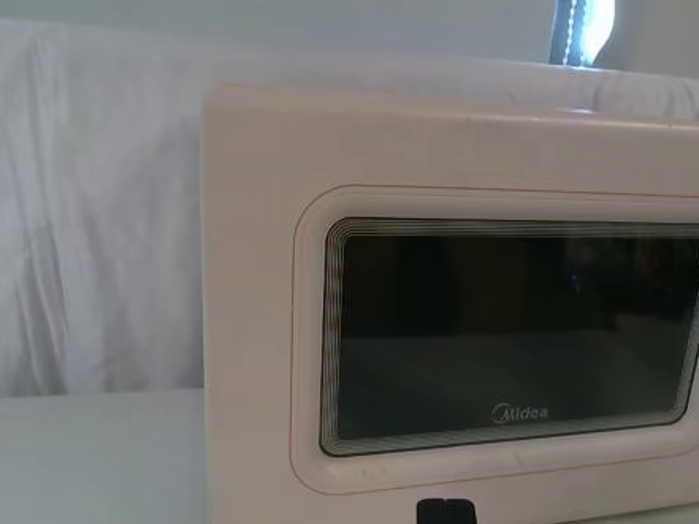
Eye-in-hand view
**Question:** How long would a straight line from pixel x=113, y=282 to pixel x=241, y=72 be in cm?
**Answer:** 22.4

**Question:** What depth does the camera see pixel x=219, y=159 at in cm?
**Answer:** 26.1

**Question:** Pixel x=113, y=282 vs pixel x=677, y=233: how much deeper into the scene is the first in cm?
**Answer:** 27.0

**Question:** Pixel x=455, y=187 to pixel x=219, y=159, how far in cm?
**Answer:** 10.4

**Question:** How far apart, point to point, are pixel x=287, y=412 and pixel x=97, y=13 in cm?
**Answer:** 63.5

